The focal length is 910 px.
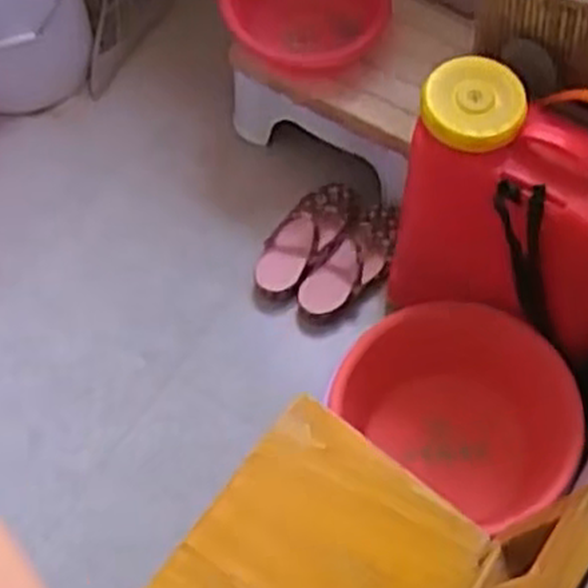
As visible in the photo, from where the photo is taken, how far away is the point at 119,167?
5.396 feet

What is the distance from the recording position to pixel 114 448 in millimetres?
1374

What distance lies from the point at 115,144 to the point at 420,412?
73.5 centimetres

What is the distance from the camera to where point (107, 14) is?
173.8 cm

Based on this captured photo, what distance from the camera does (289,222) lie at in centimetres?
150.0

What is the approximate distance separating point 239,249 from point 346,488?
648 mm

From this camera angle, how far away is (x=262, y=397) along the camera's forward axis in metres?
1.386

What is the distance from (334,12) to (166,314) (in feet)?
1.777

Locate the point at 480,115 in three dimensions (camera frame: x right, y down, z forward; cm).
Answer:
(22.5, -21.5, 110.0)

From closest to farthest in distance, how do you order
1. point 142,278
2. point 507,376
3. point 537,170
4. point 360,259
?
point 537,170 → point 507,376 → point 360,259 → point 142,278

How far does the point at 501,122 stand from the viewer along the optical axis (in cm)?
109.1

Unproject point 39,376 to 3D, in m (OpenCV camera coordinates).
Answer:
(-0.384, 0.127, 1.444)

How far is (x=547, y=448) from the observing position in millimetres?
1245

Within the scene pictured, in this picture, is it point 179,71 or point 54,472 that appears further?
point 179,71

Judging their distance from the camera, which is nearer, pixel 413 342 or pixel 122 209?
pixel 413 342

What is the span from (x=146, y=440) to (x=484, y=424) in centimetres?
49.8

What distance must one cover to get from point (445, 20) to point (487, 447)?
67.1cm

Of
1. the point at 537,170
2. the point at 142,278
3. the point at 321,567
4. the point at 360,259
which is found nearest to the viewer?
the point at 321,567

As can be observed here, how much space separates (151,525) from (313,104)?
0.676m

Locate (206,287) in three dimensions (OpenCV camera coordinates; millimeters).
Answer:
(-138, -8, 1505)

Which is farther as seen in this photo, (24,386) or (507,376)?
(24,386)

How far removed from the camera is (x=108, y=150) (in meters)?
1.662

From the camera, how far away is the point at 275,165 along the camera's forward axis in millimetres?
1595
